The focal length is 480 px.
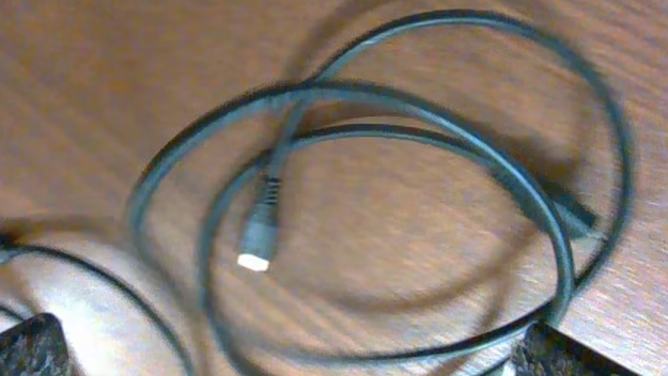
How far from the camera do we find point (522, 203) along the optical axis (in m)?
0.208

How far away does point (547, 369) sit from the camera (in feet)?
0.292

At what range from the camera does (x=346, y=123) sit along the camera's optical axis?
0.688ft

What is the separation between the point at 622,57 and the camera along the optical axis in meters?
0.194

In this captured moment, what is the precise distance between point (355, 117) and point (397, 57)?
31mm

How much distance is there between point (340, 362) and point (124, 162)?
14.3 centimetres

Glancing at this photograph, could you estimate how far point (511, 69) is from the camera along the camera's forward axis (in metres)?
0.199

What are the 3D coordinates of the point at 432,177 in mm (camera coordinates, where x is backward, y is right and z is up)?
(-211, 43, 5)

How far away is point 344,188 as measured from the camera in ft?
0.708

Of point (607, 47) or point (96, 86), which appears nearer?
point (607, 47)

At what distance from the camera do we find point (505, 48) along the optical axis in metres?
0.197

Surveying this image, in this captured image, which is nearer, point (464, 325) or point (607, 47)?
point (607, 47)

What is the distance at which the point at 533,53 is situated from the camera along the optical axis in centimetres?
19.7

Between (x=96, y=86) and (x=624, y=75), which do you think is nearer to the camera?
(x=624, y=75)

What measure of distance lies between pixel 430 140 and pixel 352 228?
0.172ft

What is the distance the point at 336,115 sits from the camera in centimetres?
20.9

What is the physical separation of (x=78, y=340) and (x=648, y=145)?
28.7 cm

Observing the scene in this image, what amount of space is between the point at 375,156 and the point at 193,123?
86 mm

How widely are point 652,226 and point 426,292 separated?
97 mm

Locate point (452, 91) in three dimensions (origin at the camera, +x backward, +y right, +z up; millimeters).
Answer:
(-203, 50, 41)

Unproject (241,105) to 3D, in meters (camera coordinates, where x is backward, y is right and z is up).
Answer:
(-0.213, -0.042, 0.038)
